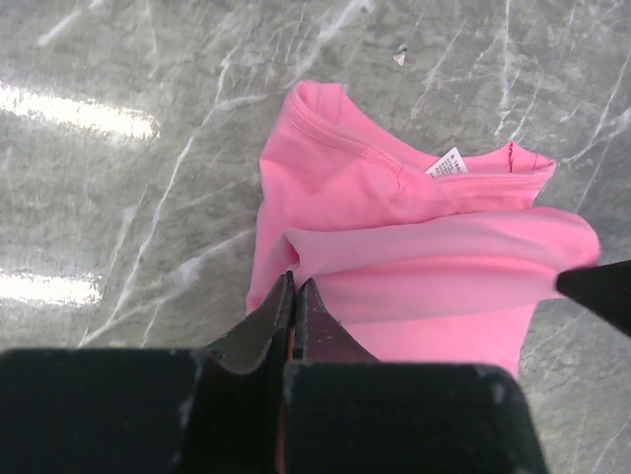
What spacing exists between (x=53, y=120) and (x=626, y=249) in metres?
0.465

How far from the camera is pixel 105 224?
0.202 metres

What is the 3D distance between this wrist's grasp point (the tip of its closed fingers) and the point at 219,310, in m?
0.100

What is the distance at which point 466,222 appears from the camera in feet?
0.836

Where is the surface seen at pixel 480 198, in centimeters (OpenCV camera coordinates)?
(11.9, -2.9, 27.5)

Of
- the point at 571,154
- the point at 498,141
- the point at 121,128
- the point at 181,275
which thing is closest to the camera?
the point at 121,128

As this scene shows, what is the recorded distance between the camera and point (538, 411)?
35.6 centimetres

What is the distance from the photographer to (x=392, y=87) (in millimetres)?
248

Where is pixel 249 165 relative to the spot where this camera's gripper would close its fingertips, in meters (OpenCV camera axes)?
(-0.031, -0.061, 0.074)

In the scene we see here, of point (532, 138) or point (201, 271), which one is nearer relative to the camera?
point (201, 271)

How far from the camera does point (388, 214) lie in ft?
0.813

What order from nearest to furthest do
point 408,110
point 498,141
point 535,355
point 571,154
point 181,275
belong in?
point 181,275 < point 408,110 < point 498,141 < point 571,154 < point 535,355

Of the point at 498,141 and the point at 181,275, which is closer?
the point at 181,275

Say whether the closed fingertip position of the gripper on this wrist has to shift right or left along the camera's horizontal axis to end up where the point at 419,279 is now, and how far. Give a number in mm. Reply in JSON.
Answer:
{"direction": "right", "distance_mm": 71}

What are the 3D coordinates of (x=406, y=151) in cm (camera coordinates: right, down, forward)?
(6.1, -5.8, 25.3)

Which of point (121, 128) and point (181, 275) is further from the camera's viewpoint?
point (181, 275)

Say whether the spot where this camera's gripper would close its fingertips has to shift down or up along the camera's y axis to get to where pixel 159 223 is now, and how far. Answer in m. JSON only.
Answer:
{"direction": "up", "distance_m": 0.026}

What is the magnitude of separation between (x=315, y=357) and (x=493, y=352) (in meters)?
0.256

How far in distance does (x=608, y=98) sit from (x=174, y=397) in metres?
0.411

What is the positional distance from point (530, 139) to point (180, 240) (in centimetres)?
26.9

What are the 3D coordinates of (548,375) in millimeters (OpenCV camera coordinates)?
(217, 126, 353)

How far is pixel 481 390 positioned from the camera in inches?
1.23

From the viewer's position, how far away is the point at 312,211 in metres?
0.231

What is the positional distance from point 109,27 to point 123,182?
0.076 m

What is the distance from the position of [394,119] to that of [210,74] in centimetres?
11.8

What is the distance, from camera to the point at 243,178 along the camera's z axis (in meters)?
0.223

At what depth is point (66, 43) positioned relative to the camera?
18.3cm
